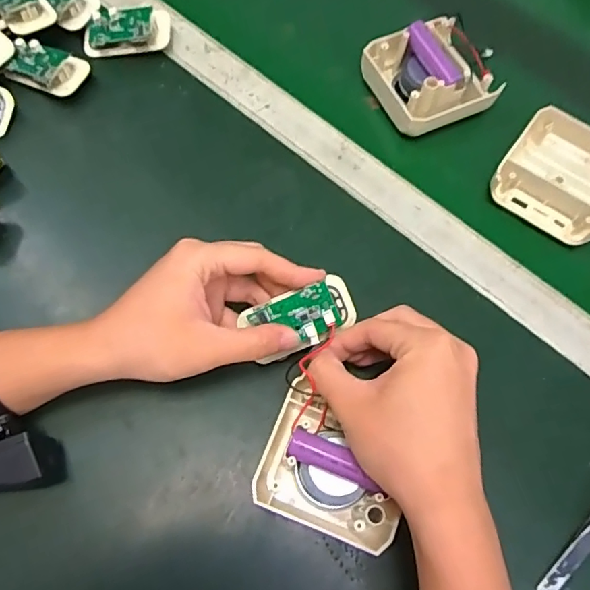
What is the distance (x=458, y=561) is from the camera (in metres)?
0.232

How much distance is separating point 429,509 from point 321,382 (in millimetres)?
91

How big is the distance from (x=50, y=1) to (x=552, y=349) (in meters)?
0.502

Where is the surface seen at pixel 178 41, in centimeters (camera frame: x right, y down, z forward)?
(-10.6, -22.2, 48.0)

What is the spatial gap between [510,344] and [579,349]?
0.164ft

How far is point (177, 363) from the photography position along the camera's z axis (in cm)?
29.6

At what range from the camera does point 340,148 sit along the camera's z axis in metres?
0.442

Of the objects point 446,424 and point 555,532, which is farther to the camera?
point 555,532

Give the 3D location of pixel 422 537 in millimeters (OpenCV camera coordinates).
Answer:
(62, 120, 239)

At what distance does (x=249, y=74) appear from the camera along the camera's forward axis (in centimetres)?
46.8

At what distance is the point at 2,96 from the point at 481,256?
0.405 metres

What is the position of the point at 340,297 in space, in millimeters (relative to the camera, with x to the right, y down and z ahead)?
(29, 5, 345)

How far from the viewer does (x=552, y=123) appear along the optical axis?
44.9 cm

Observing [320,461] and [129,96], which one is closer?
[320,461]

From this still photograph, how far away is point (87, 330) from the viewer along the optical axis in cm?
30.1

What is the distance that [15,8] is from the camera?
1.443 ft

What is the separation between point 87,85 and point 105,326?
25.4 centimetres

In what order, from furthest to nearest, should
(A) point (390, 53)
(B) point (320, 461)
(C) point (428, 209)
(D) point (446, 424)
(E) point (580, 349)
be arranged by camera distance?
(A) point (390, 53) > (C) point (428, 209) > (E) point (580, 349) > (B) point (320, 461) > (D) point (446, 424)

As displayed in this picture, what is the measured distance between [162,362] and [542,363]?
27.0cm

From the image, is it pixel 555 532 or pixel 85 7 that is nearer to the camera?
pixel 555 532

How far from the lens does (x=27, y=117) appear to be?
432mm

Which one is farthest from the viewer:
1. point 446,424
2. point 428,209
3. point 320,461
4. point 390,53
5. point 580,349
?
point 390,53

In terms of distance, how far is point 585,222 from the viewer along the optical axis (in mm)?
408
